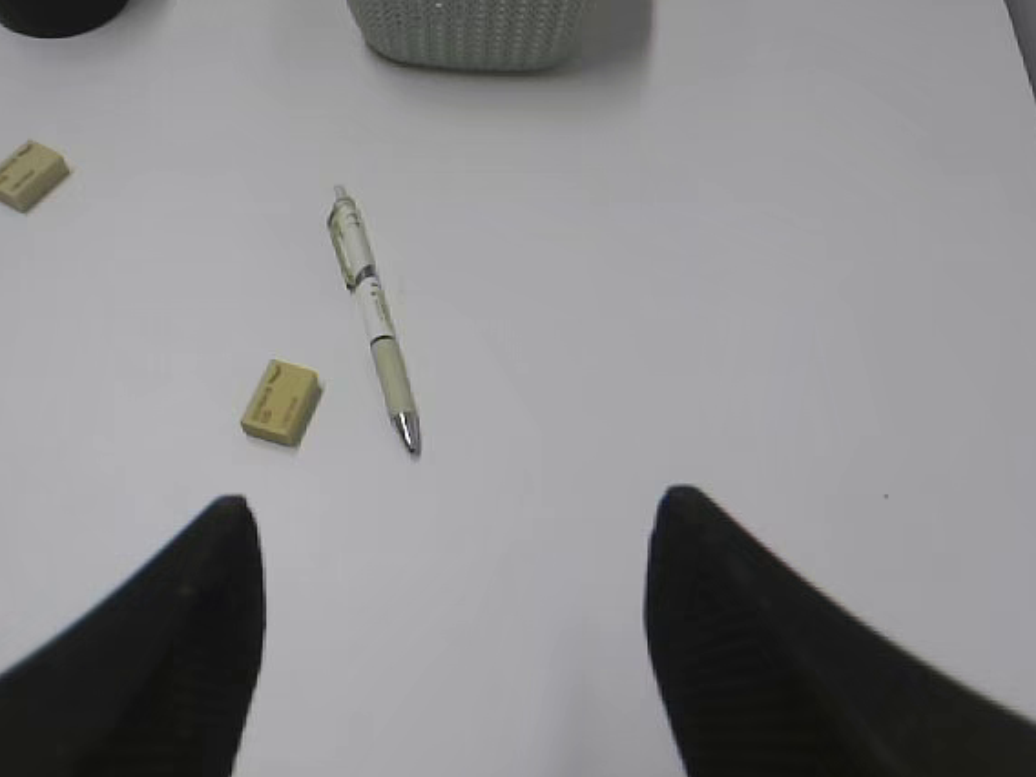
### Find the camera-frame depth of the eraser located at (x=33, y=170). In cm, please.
42.6

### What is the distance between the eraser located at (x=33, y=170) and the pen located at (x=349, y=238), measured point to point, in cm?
15.3

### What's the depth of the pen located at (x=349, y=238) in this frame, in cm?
41.6

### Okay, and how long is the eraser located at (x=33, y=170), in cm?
3.3

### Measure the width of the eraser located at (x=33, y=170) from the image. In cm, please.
2.4

